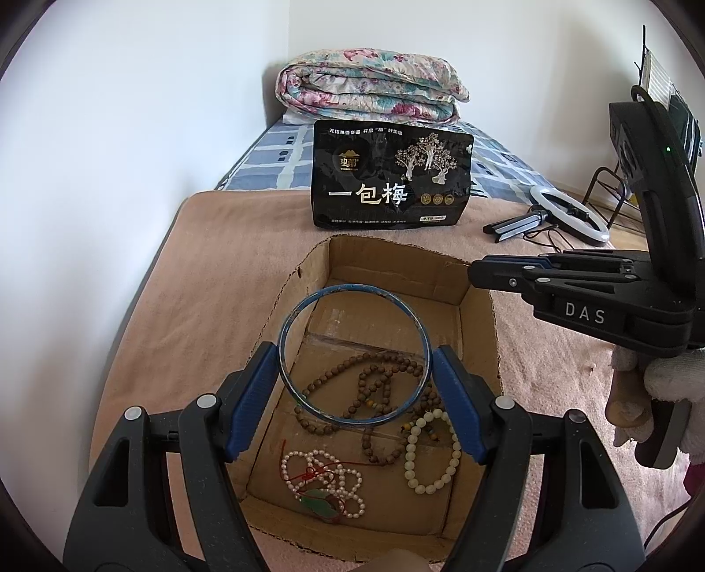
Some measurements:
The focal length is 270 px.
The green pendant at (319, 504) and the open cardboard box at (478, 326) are 0.201 metres apart.
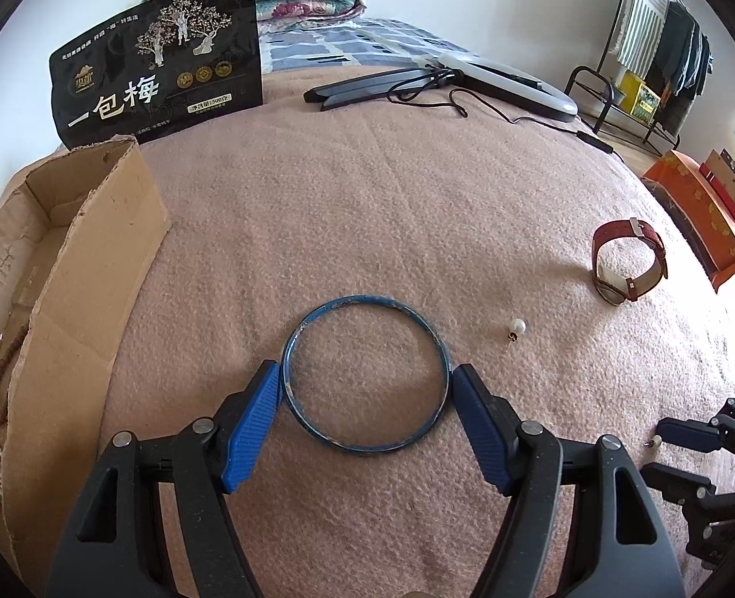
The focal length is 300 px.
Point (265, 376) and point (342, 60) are 0.514 metres apart.
